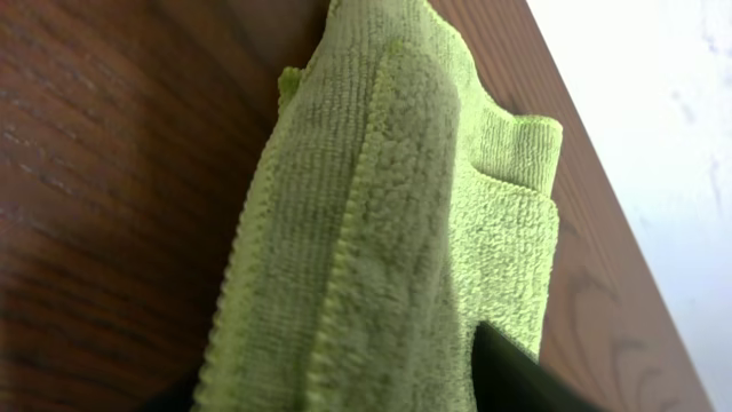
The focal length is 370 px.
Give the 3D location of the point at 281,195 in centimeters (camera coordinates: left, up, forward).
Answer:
(1.7, 0.2, 7.3)

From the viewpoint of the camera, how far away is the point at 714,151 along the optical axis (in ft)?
0.879

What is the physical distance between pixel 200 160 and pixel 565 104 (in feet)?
0.748

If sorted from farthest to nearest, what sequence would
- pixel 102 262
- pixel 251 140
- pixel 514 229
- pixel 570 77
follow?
pixel 570 77
pixel 514 229
pixel 251 140
pixel 102 262

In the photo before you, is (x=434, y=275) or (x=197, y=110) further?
(x=197, y=110)

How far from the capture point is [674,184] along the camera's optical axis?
30.0cm

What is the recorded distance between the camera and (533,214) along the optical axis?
0.154 metres

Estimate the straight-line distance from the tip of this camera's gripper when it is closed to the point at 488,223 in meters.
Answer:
0.074

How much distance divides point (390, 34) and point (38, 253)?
0.311 ft

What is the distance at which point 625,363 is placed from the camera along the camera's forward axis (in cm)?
33.4

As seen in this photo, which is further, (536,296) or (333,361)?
(536,296)

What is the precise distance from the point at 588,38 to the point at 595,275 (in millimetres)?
170

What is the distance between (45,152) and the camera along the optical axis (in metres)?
0.078

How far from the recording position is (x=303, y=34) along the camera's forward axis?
0.382 feet

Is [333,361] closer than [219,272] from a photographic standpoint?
Yes

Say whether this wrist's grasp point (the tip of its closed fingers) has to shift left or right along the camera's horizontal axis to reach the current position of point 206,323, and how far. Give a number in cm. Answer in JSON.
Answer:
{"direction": "left", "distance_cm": 4.3}

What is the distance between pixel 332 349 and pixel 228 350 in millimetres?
19

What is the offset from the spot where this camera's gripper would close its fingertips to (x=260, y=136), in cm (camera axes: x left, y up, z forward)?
(3.1, 5.4, 1.3)

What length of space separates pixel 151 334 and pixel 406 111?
0.082m

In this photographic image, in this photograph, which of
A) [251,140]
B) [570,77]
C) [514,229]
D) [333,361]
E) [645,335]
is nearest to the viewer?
[333,361]

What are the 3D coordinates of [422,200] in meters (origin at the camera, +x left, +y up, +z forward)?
(-0.011, 0.001, 0.076)

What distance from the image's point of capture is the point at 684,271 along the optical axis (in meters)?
0.385

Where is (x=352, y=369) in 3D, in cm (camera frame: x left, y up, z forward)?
(0.3, -2.8, 6.3)

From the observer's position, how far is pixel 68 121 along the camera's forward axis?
80 mm

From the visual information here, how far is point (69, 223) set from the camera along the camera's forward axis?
81mm

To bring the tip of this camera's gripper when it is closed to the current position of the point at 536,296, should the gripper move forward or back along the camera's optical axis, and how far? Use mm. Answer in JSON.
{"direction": "forward", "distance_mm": 54}

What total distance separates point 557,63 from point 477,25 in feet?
0.292
